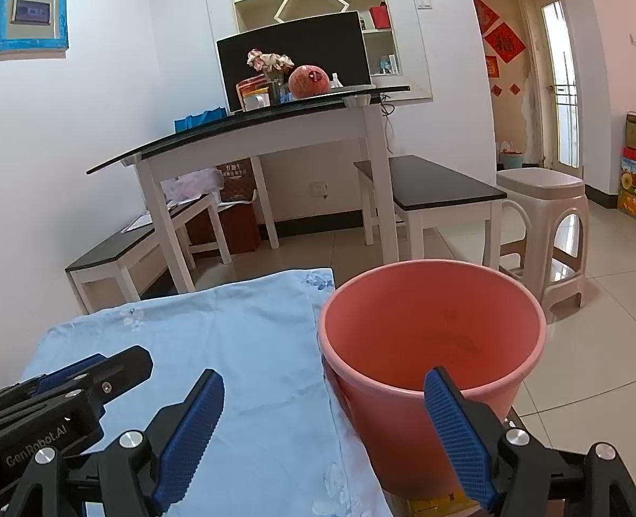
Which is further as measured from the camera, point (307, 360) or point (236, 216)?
point (236, 216)

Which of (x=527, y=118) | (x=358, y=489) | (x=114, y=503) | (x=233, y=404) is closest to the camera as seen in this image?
(x=114, y=503)

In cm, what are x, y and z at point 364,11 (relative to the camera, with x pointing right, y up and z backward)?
(26.1, 147.3, -154.0)

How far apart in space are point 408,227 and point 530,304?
23.39 inches

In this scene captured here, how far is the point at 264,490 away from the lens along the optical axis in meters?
0.192

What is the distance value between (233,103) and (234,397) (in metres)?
1.602

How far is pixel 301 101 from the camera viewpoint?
21.96 inches

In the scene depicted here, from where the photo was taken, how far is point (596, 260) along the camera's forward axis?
117.7 cm

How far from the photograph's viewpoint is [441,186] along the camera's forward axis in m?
0.938

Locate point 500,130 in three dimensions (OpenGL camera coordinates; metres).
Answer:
(1.749, 1.283, -2.687)

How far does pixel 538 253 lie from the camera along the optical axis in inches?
33.43

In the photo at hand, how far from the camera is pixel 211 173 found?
5.316 ft

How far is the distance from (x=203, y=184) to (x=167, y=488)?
1694 millimetres

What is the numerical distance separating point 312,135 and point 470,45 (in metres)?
1.531

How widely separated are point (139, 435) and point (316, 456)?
179mm

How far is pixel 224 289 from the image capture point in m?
0.463

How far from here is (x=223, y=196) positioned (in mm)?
1857

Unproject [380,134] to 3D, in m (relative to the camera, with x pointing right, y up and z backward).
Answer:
(0.138, 0.282, -0.701)

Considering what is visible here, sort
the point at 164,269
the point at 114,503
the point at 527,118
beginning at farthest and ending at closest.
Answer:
the point at 527,118
the point at 164,269
the point at 114,503

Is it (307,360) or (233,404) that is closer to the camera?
(233,404)

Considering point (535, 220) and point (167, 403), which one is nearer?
point (167, 403)

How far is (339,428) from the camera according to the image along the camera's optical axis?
0.228 metres

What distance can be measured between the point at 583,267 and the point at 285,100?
123.1 centimetres
